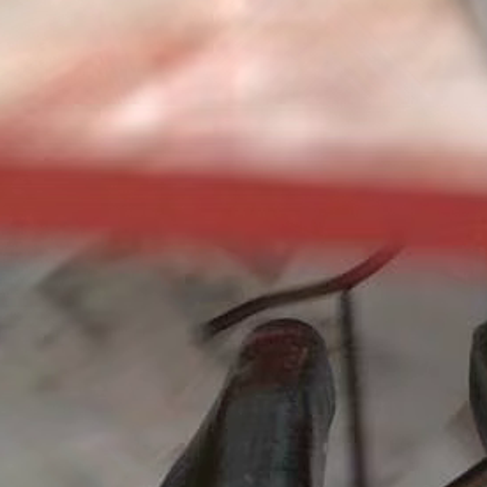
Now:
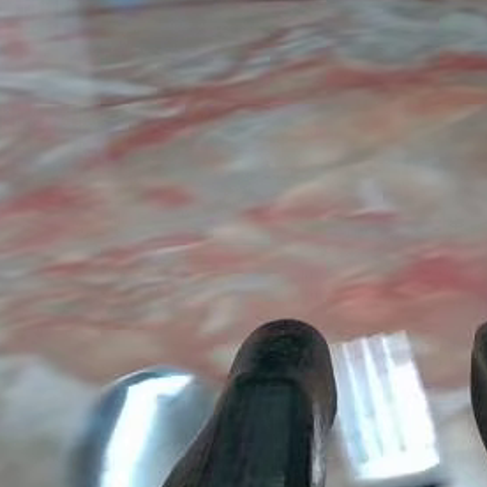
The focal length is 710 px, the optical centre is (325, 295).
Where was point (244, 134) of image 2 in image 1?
out of view
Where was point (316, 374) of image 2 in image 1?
on the gripper
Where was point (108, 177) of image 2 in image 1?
out of view
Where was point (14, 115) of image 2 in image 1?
out of view
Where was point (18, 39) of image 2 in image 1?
out of view
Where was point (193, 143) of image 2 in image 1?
out of view
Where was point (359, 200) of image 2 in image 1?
out of view
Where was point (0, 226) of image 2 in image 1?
out of view
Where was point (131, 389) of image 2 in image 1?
out of view
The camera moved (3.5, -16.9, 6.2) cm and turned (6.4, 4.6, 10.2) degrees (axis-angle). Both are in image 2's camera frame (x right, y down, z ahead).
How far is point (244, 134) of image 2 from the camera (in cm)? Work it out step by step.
In image 1: out of view, so can't triangulate
Estimated depth ≈ 38.0 cm
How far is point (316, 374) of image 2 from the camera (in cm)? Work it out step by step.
In image 1: it moves with the camera, so can't triangulate
Estimated depth ≈ 8.6 cm
